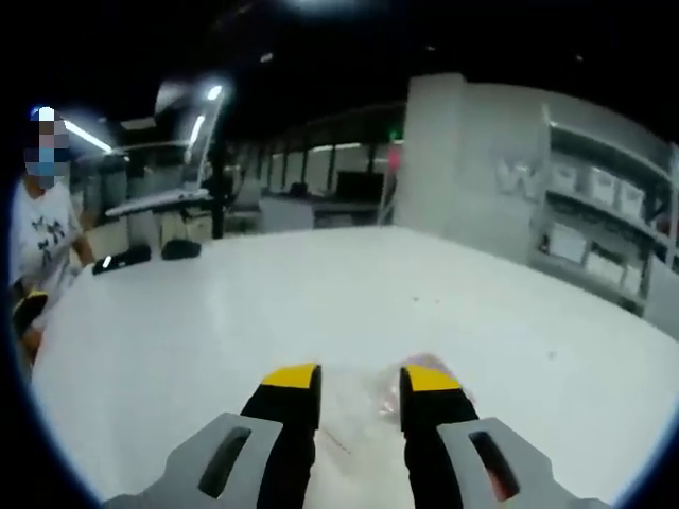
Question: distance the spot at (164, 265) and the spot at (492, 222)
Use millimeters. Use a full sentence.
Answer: The real-world distance between the spot at (164, 265) and the spot at (492, 222) is approximately 2622 millimeters.

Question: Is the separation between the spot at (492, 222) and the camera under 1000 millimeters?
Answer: nope

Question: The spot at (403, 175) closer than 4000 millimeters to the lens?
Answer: yep

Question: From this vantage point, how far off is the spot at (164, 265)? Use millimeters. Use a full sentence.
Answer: Seen from the camera, the spot at (164, 265) lies at a depth of 331 millimeters.

